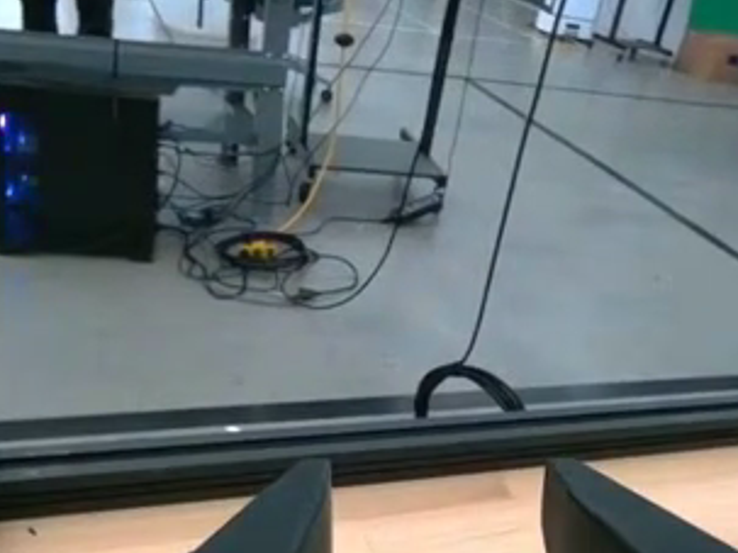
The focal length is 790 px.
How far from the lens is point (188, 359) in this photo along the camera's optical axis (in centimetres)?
192.9

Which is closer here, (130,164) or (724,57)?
(130,164)

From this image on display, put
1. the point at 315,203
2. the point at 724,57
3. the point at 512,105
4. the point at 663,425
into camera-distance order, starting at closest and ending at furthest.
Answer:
1. the point at 663,425
2. the point at 315,203
3. the point at 512,105
4. the point at 724,57

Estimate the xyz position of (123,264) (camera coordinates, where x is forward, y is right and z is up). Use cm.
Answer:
(231.3, -72.0, 3.3)

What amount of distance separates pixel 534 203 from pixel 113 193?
1.791 meters

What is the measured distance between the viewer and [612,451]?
39.1cm

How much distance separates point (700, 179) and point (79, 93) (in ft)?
10.078

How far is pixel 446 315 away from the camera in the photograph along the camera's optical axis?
2341 millimetres

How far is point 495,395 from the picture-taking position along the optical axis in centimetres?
156.2

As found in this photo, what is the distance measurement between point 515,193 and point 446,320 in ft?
4.106

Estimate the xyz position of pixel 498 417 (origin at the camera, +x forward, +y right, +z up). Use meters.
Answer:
(0.379, 0.063, -0.069)

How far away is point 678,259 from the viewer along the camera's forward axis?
3.027 metres

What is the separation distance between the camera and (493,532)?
0.327 meters

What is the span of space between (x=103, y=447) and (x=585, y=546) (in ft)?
0.868

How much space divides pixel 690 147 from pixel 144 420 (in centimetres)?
374.4

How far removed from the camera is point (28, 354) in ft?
6.048

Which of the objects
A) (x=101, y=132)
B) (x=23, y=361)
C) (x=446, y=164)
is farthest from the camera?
(x=446, y=164)

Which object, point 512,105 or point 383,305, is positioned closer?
point 383,305

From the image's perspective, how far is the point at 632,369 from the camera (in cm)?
221.7

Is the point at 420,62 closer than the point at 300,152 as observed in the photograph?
No

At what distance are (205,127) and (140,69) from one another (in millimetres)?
450

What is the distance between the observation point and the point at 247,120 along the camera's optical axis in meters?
2.735

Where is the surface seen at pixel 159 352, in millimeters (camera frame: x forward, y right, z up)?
(1930, -516, -188)
